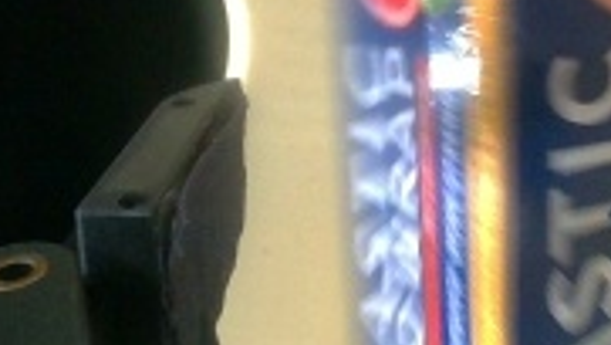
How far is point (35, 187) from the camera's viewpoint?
33.96 inches

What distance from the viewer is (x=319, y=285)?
261 millimetres

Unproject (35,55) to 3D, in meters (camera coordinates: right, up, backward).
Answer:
(-0.284, 0.125, -0.791)

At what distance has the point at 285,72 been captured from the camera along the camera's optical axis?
232 millimetres

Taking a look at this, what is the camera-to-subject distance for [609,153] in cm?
9.4

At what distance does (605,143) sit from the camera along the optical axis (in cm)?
9.3

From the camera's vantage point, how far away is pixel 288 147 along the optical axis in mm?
241

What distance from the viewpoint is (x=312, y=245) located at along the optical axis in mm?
255

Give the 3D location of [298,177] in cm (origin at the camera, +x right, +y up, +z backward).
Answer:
(-0.2, -0.1, -24.5)

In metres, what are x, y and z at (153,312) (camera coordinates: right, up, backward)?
(-0.015, -0.014, -0.077)

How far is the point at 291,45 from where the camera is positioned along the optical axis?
0.229 metres

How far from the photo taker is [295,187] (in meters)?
0.246
